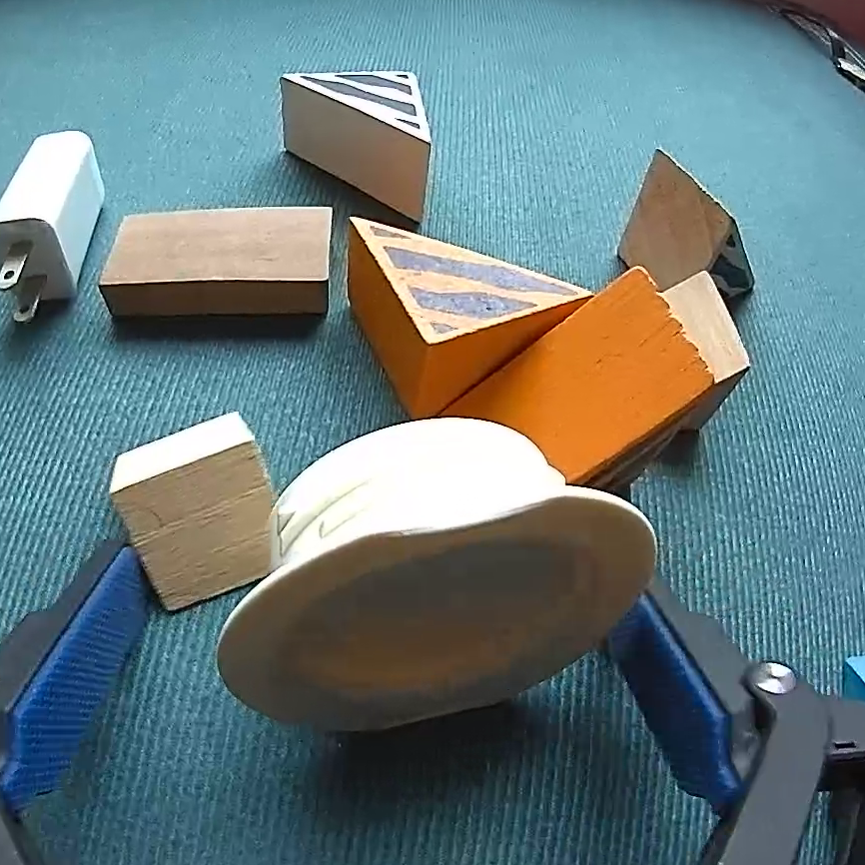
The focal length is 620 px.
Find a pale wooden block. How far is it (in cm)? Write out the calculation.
Pixel: (191, 505)
Endpoints: (168, 436), (230, 591)
Size in the image = √((230 − 168)² + (591 − 436)²) = 167 px
Physical size ≈ 3.3 cm
Distance from the camera = focal length × physical size ÷ size in the image = 620 × 3.3 ÷ 167 = 12.3 cm
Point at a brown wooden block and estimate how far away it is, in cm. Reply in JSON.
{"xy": [216, 261], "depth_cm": 15.1}
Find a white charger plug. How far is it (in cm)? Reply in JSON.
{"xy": [46, 221], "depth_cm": 13.9}
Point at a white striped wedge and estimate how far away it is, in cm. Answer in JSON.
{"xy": [356, 141], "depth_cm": 17.5}
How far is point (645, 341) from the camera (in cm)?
10.8
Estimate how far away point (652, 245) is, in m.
0.16
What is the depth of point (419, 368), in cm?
12.5
